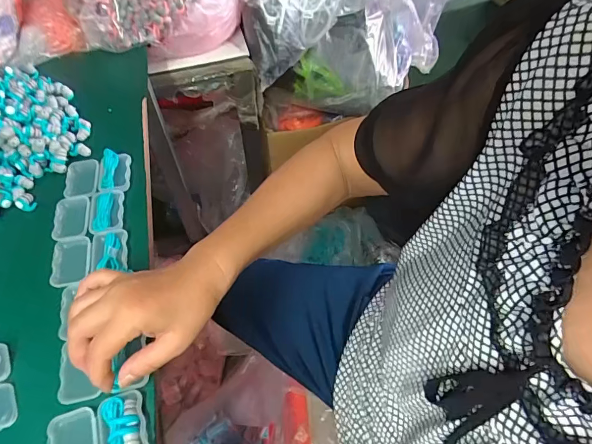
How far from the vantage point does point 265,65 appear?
2.566ft

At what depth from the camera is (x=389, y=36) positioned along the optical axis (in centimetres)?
90.6

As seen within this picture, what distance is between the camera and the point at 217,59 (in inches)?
29.21

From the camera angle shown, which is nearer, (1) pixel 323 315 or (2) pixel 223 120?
(1) pixel 323 315

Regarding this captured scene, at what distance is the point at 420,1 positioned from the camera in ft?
3.267

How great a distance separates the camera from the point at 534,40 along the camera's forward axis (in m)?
0.235

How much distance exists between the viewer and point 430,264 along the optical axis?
1.103 feet

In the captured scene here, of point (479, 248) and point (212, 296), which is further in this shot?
point (212, 296)

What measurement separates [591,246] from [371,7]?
781 mm

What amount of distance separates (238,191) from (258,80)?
13.20 inches

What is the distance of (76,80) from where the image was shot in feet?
2.068

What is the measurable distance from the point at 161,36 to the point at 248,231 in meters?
0.501

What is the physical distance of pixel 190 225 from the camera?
3.437 ft

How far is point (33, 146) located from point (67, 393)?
30.0cm

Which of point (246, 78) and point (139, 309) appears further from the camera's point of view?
point (246, 78)

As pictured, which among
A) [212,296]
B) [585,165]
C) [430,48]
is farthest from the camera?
[430,48]

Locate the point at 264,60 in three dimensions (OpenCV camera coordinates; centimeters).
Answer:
(-6.5, -32.3, 77.9)

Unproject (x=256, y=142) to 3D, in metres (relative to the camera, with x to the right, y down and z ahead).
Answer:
(-0.097, -0.192, 0.949)

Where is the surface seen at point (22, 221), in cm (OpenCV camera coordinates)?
(-31.7, -0.1, 42.9)

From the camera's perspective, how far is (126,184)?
1.474 feet

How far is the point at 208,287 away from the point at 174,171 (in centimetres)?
64.8

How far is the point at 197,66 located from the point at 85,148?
336mm

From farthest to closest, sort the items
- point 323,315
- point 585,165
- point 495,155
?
point 323,315 → point 495,155 → point 585,165
